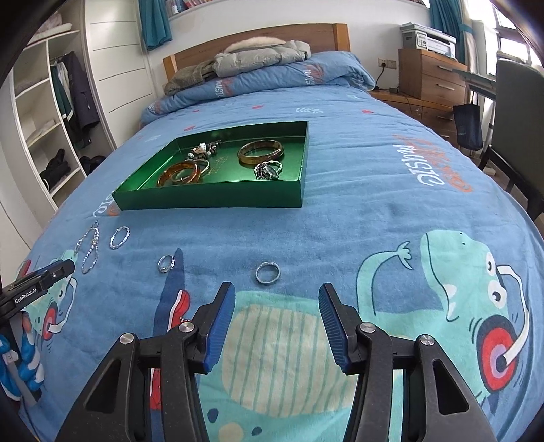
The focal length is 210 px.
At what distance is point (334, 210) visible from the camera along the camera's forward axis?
0.21 m

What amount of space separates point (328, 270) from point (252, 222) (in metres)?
0.09

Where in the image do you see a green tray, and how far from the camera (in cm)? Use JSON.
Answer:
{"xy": [207, 199], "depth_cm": 23.5}

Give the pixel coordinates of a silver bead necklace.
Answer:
[89,247]

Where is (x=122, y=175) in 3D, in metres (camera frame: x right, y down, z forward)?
(-0.395, -0.144, 0.416)

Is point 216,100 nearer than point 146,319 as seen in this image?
No

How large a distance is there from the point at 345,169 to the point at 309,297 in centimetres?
19.4

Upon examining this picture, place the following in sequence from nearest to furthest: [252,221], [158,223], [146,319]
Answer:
[146,319], [252,221], [158,223]

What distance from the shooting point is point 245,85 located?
1.02 meters

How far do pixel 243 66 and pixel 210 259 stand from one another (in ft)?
4.17

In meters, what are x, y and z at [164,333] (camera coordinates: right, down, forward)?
(-0.094, 0.084, 0.142)

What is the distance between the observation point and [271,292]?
0.519 feet

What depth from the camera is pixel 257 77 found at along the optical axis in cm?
99.6

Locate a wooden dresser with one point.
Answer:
(432, 78)

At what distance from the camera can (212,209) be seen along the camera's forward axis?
0.787ft

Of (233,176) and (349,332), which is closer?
(349,332)

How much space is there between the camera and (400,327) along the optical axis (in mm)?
119

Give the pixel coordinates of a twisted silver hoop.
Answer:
(120, 237)

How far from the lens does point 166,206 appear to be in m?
0.26

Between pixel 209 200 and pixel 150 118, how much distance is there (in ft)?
4.59

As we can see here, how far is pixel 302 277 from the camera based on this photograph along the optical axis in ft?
0.54
